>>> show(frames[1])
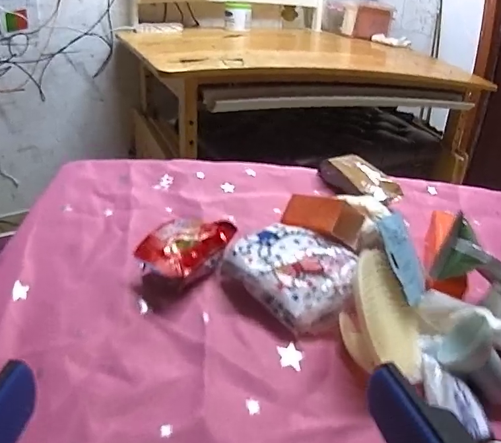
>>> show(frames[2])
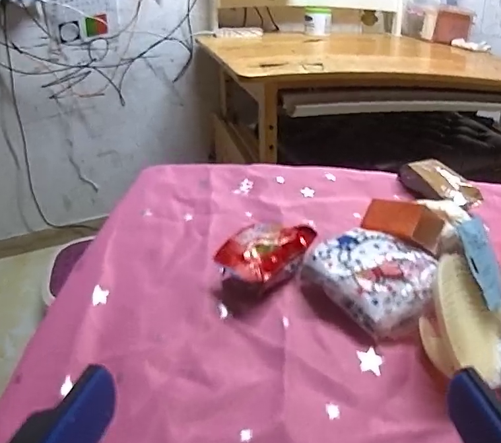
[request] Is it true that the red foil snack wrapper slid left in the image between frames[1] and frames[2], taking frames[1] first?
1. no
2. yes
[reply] 1
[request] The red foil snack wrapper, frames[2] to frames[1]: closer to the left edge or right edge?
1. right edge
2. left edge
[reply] 2
